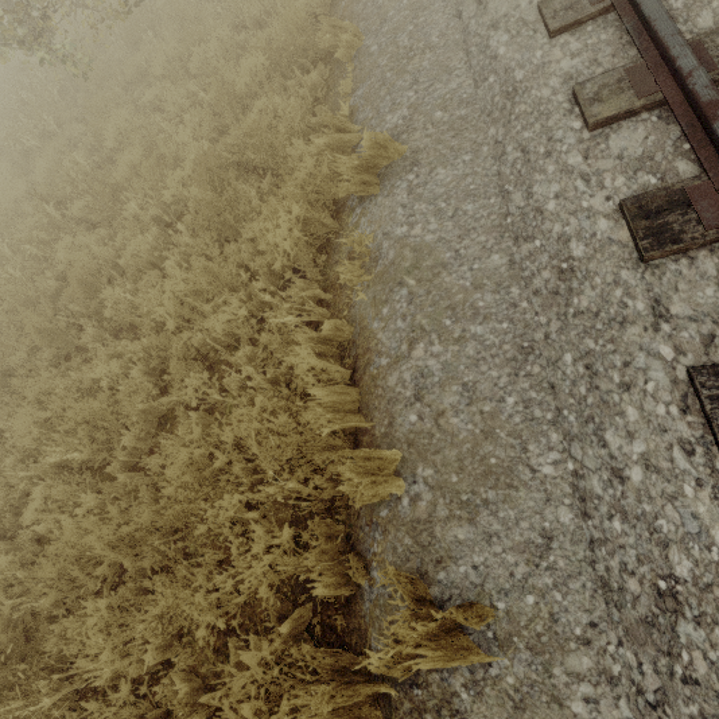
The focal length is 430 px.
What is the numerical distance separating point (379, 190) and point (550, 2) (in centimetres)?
184

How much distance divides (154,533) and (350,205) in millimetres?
3441

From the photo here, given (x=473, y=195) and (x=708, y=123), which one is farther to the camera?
(x=473, y=195)

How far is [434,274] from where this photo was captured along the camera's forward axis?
3.07 m

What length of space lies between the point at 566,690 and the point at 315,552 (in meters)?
1.47

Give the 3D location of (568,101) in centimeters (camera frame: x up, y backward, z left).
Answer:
(175, -300, -141)

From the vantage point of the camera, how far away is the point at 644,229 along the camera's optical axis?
7.86ft

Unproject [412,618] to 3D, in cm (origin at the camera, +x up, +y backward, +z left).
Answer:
(-124, -209, -25)

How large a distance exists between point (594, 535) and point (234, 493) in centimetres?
234

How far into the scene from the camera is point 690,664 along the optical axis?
177 cm

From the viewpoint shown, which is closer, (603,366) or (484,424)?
(603,366)

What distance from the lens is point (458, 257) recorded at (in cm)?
304

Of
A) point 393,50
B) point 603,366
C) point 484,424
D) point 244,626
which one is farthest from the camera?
point 393,50

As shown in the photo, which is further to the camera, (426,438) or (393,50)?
(393,50)

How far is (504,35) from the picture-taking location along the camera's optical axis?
3530 mm

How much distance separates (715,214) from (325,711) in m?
3.13

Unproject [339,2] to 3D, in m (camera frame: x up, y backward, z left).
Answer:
(4.77, -5.70, 0.27)

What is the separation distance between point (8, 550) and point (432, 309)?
4.94 metres

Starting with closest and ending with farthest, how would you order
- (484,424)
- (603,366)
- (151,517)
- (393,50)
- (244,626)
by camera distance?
(603,366), (484,424), (244,626), (151,517), (393,50)

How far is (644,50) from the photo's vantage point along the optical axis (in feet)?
9.24

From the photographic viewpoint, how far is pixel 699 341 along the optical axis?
84.4 inches

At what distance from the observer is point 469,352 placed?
2.74 meters

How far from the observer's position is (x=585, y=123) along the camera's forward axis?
2868 mm
